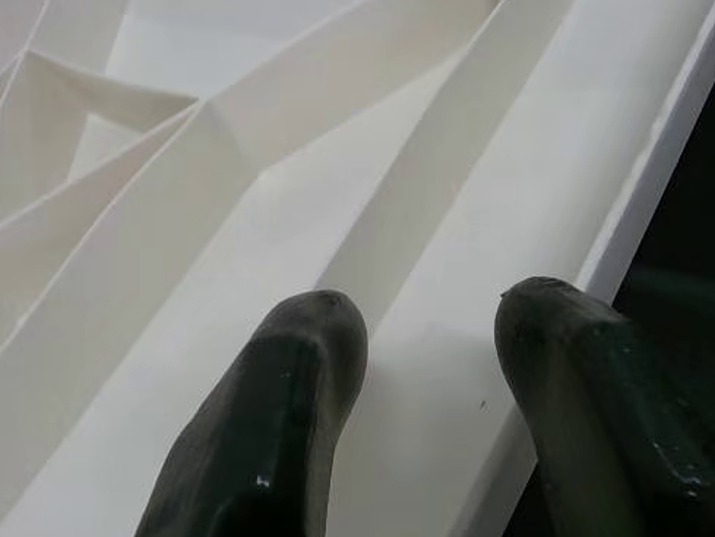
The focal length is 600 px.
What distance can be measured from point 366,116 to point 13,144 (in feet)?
0.366

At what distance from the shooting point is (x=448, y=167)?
0.480 ft

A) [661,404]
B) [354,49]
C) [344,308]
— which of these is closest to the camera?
[661,404]

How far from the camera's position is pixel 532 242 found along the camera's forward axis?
0.133 meters

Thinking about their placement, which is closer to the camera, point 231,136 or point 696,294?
point 696,294

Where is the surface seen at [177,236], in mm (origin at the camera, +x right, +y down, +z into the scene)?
(-48, -9, 161)

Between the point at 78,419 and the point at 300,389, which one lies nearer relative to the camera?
the point at 300,389

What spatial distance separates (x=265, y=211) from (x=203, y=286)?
2.6 centimetres

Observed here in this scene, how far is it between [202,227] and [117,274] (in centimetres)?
2.5

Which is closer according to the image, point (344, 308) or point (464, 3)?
point (344, 308)

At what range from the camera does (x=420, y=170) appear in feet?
0.471

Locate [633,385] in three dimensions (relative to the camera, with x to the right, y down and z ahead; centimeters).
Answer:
(3.0, 1.3, 6.3)

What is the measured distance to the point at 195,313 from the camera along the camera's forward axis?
0.514 ft

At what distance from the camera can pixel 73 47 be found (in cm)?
22.1

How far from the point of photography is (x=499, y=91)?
152 millimetres

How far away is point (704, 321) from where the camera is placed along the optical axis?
0.119 metres

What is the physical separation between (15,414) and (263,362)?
0.104 meters

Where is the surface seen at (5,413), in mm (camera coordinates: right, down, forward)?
(-83, 34, 142)

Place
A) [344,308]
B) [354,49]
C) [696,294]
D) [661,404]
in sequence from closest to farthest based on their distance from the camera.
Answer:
1. [661,404]
2. [344,308]
3. [696,294]
4. [354,49]

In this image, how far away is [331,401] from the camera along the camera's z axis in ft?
0.241

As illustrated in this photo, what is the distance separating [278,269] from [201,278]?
0.022m

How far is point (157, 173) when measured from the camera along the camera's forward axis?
0.158 meters

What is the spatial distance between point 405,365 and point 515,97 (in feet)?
0.256
